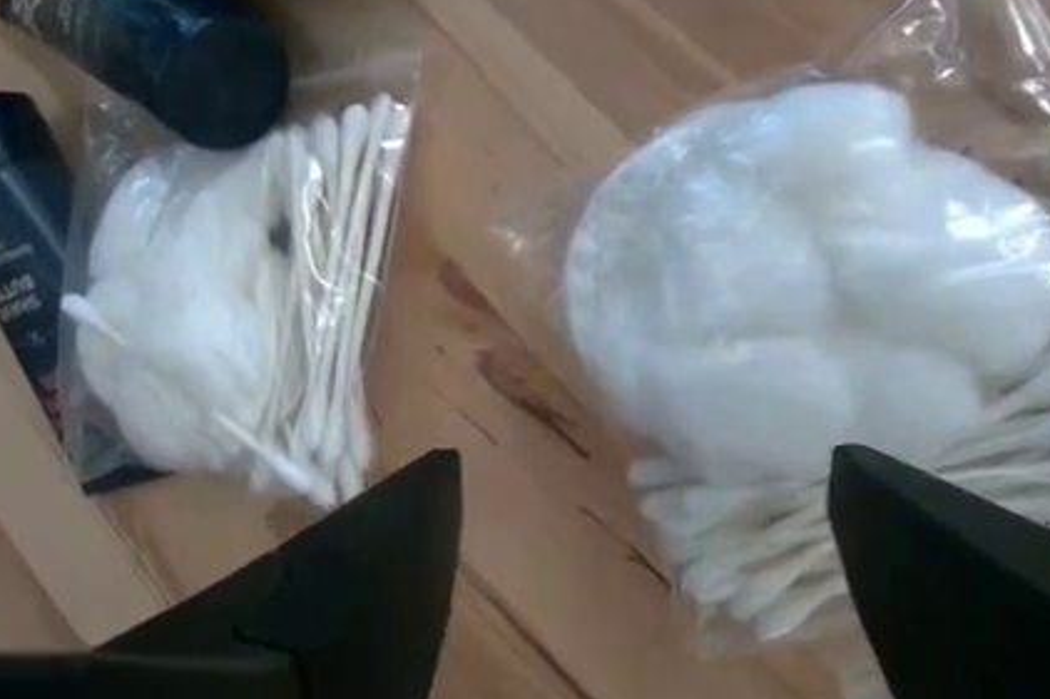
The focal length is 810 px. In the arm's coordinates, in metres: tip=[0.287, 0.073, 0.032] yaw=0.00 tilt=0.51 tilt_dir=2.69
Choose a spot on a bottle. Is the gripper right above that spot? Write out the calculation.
Bottle: at (145, 26)
Spot straight below the gripper: (714, 434)
Gap right in the image: about -0.116 m
Gap up in the image: about 0.073 m
Image right, in the arm's axes = (cos(yaw), sin(yaw)) = (cos(0.00), sin(0.00)) = (1.000, 0.000)
Image up, in the arm's axes = (-sin(yaw), cos(yaw)) = (0.000, 1.000)
Move = gap right * image right + gap up * image up = -0.116 * (1.000, 0.000) + 0.073 * (0.000, 1.000) = (-0.116, 0.073) m
Goal = tip + move = (0.287, 0.073) + (-0.116, 0.073) = (0.171, 0.146) m
Length of the move = sqrt((-0.116)^2 + 0.073^2) = 0.137 m
Lined up (within 0.02 m)? 0.137 >= 0.02, so no
